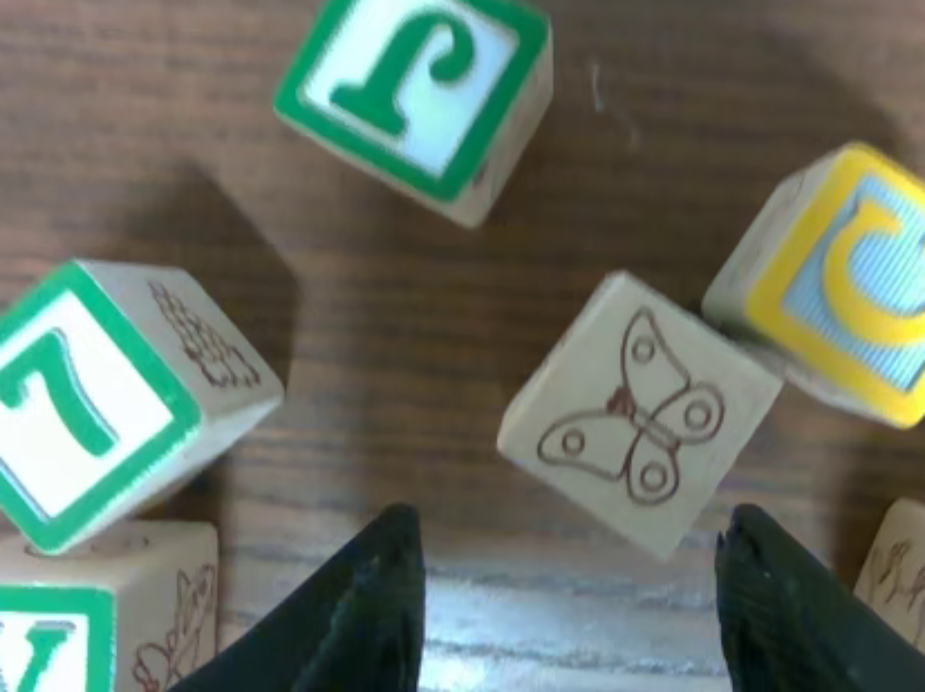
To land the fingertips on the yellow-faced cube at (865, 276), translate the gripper 4 cm right, 3 cm up and 2 cm forward.
